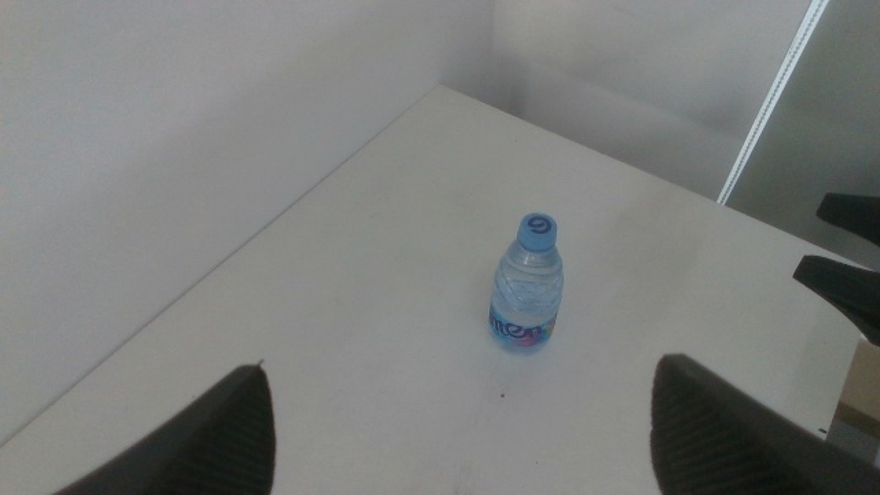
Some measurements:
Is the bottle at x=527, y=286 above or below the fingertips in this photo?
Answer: above
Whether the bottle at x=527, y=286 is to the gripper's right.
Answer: yes
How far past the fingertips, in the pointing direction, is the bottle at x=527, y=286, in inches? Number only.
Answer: 15.3
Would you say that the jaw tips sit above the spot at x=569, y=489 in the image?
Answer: yes
